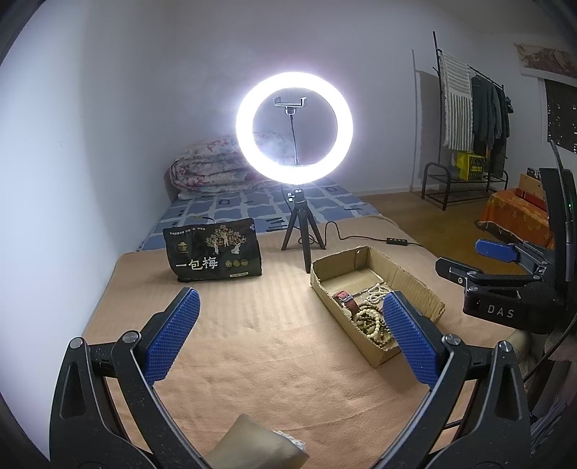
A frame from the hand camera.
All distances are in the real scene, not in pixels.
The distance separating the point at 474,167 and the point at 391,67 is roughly 1.29 meters.
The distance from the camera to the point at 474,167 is 1.62 meters.
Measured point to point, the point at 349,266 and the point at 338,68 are 1.69 meters apart.
